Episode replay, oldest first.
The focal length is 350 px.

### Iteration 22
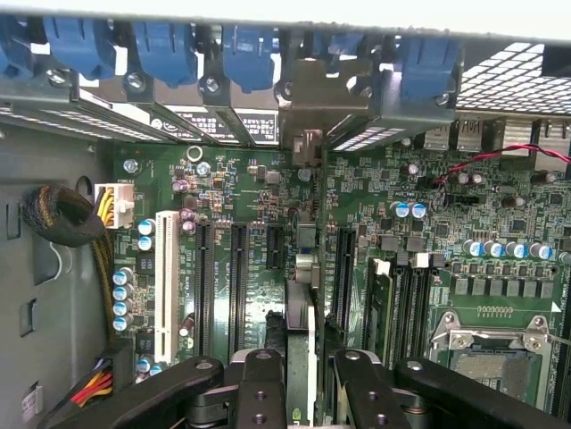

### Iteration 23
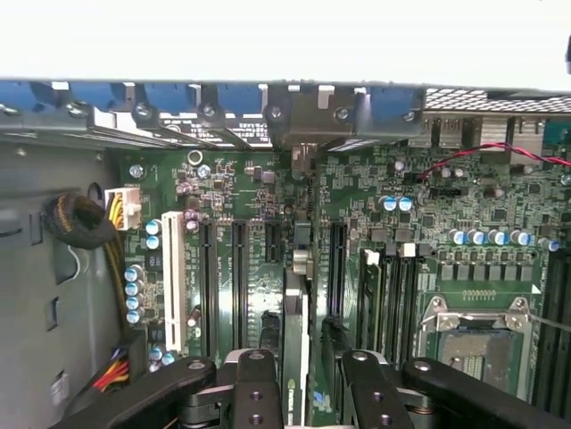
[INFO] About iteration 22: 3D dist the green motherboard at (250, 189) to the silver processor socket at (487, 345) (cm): 17.3
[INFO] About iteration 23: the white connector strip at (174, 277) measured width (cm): 1.3
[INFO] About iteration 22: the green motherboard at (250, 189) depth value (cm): 20.4
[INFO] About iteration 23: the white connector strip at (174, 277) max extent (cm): 8.8
